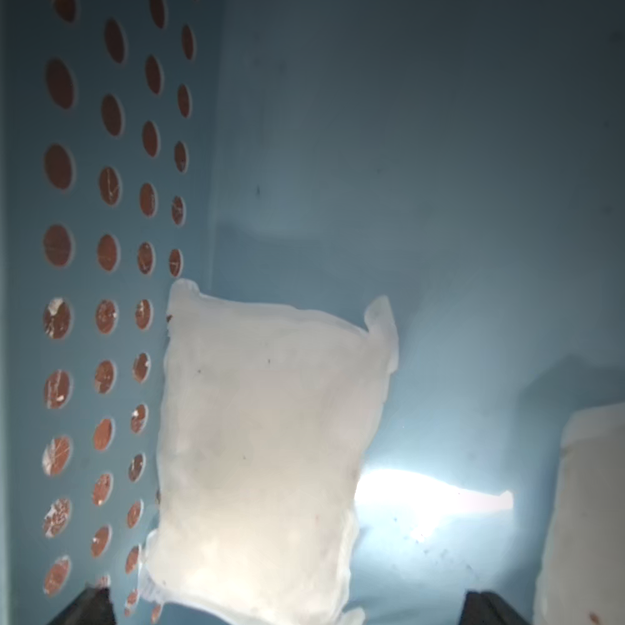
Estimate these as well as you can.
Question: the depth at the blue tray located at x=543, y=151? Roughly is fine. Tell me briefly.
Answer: Close to 13 centimetres.

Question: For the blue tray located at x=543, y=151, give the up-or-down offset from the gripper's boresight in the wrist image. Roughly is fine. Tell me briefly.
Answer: Estimate: 9 centimetres up.

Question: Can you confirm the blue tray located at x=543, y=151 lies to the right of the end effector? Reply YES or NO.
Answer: YES.

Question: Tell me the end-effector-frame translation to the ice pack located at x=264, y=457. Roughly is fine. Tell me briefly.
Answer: Estimate: 1 centimetre to the left, 1 centimetre up and 4 centimetres forward.

